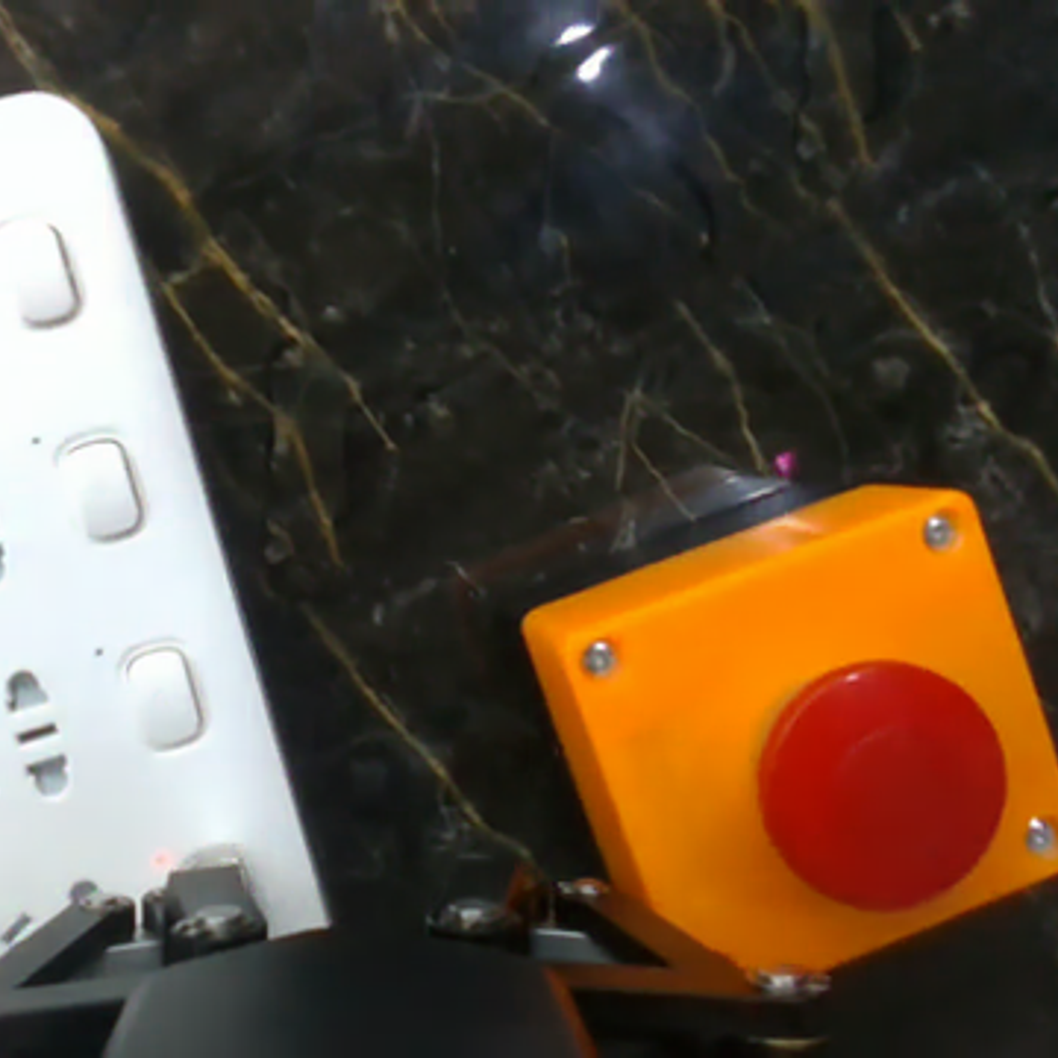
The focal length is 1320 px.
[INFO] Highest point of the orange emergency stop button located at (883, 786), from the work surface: 87 mm
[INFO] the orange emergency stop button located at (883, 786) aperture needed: 39 mm
